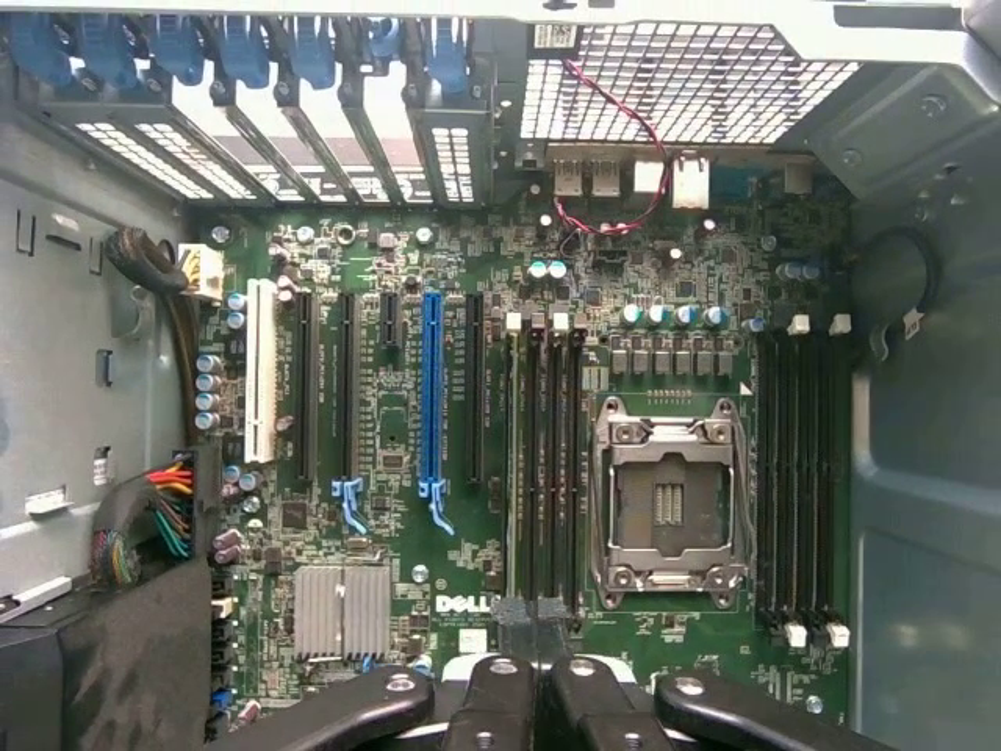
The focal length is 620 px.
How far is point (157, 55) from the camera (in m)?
0.18
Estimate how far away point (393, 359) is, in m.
0.30
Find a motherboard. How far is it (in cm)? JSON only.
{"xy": [474, 410], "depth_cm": 30.1}
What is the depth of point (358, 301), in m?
0.30
